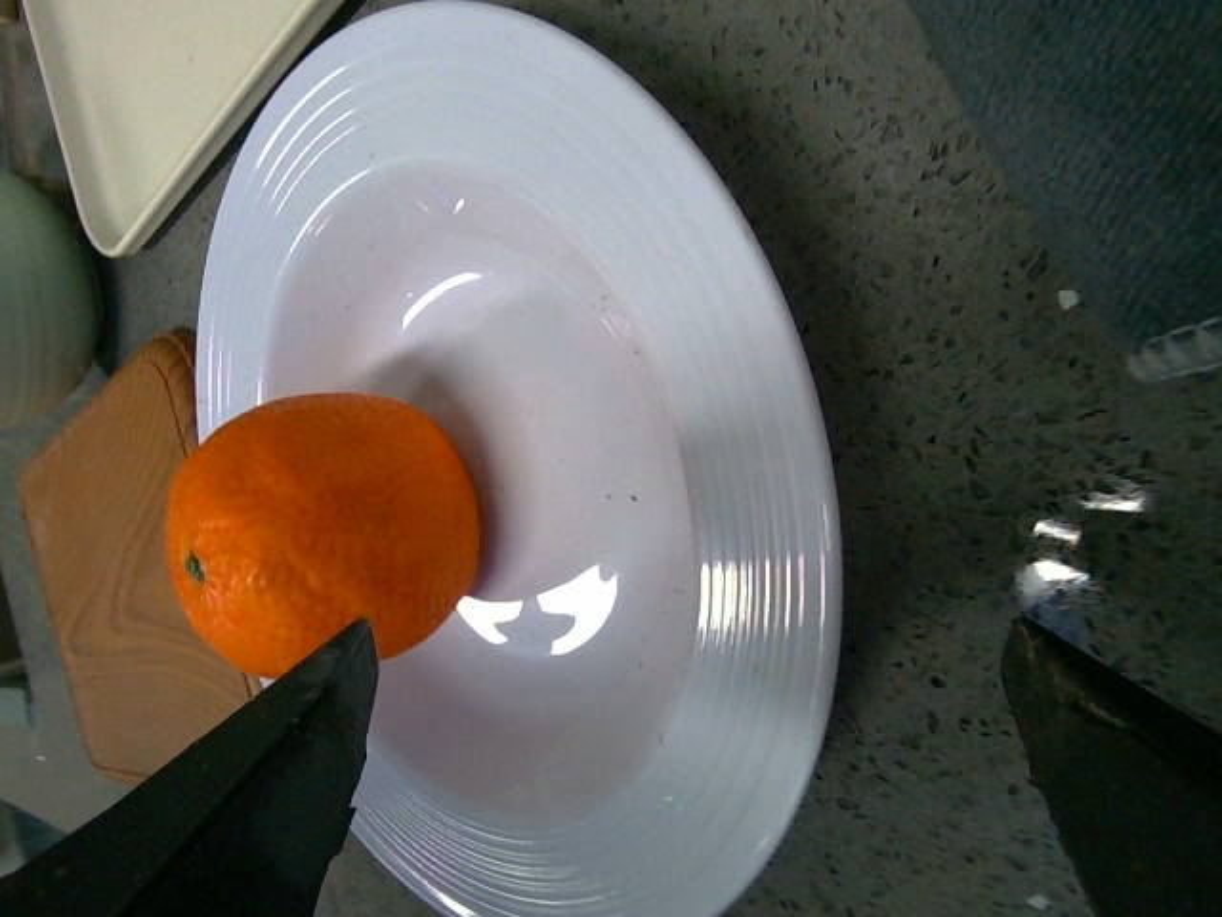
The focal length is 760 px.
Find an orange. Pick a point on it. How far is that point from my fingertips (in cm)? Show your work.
Where the fingertips would meet: pixel (671, 638), depth: about 10.0 cm
Orange: pixel (325, 511), depth: about 16.4 cm
Forward = object depth - fingertip depth = 16.4 - 10.0 = 6.4 cm
Right of the fingertips: about -7.0 cm
Down from the fingertips: about -1.3 cm
Total distance = sqrt(forward^2 + right^2 + down^2) = sqrt(6.4^2 + (-7.0)^2 + (-1.3)^2) = 9.6 cm
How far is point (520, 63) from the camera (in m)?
0.139
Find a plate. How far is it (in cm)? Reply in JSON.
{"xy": [472, 230], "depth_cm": 17.9}
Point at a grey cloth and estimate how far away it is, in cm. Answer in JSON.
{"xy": [1093, 100], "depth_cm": 10.3}
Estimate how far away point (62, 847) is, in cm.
6.1
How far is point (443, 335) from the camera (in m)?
0.206
